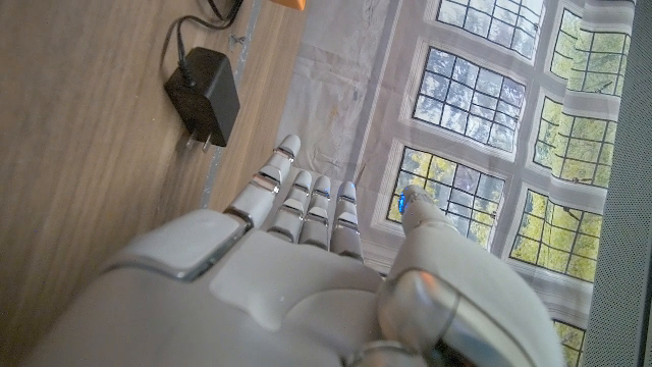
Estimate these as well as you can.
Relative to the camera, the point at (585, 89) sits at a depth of 62.1 cm.
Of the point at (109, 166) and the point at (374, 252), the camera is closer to the point at (109, 166).
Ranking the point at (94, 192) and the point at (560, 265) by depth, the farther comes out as the point at (560, 265).
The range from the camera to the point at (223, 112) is 18.3 cm.
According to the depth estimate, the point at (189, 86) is 15.4 cm from the camera.
